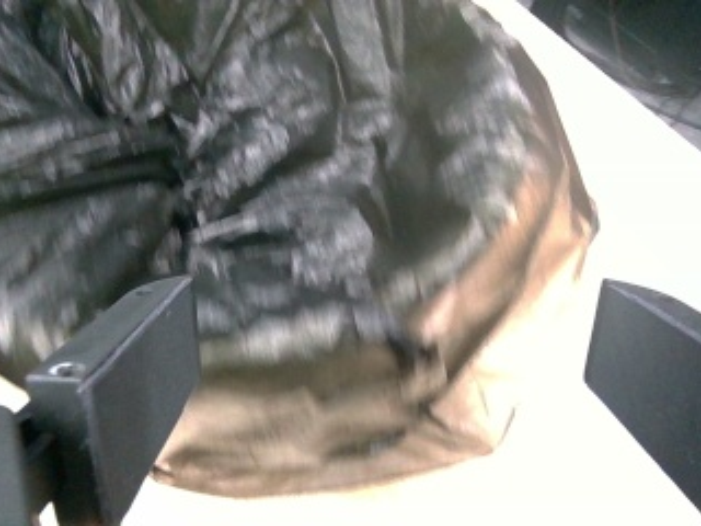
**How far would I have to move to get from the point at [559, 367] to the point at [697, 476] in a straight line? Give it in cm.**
26.9 cm.

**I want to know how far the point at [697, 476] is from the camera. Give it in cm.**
7.1 cm.

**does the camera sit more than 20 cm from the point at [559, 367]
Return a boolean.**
True

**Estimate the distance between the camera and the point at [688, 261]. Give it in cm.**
37.2 cm.

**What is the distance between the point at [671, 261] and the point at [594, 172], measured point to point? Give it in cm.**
9.9 cm.

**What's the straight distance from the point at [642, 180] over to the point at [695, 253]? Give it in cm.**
7.7 cm.

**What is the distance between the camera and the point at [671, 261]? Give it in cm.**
37.1 cm.

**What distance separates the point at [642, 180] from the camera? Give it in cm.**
41.6 cm.

